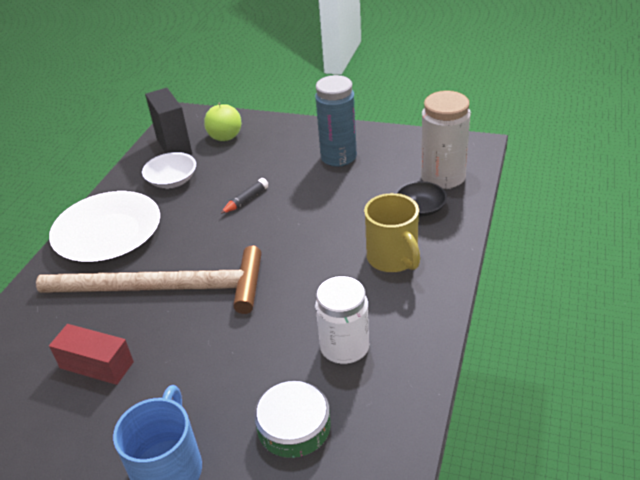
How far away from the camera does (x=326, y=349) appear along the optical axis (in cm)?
87.9

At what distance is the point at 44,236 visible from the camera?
222.6 cm

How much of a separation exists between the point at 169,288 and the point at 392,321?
0.317 m

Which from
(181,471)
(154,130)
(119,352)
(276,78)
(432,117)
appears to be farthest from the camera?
(276,78)

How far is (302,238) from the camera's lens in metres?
1.079

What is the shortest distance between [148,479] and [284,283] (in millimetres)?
354

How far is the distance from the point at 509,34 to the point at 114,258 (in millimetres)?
2447

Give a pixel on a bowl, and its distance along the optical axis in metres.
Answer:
(424, 196), 1.128 metres

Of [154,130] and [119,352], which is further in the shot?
[154,130]

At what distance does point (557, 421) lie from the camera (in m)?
1.586

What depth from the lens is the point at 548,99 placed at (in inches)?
103.36

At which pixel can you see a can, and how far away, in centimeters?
(292,419), 79.0 centimeters

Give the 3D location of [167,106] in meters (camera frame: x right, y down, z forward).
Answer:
(-0.261, -0.229, 1.219)

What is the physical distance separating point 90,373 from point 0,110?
2316mm

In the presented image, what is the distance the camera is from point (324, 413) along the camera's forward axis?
2.603 ft

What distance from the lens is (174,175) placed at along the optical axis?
1224 mm

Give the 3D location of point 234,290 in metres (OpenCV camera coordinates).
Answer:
(-0.120, 0.071, 1.004)

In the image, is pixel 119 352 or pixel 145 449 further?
pixel 119 352

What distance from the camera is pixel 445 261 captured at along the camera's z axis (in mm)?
1017
